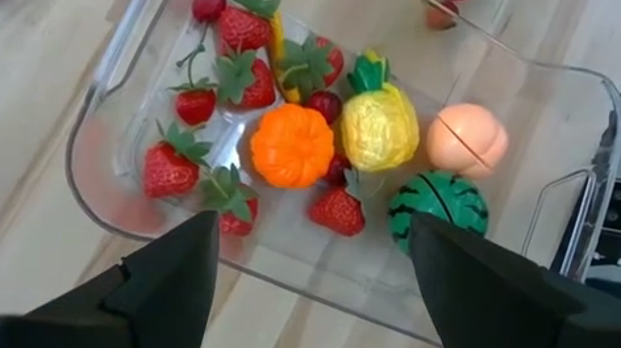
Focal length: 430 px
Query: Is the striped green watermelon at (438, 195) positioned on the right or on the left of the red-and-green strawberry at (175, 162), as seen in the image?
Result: right
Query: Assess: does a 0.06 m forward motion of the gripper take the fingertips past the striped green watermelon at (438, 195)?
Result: no
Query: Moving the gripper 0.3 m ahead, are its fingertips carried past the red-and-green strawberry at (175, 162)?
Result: yes
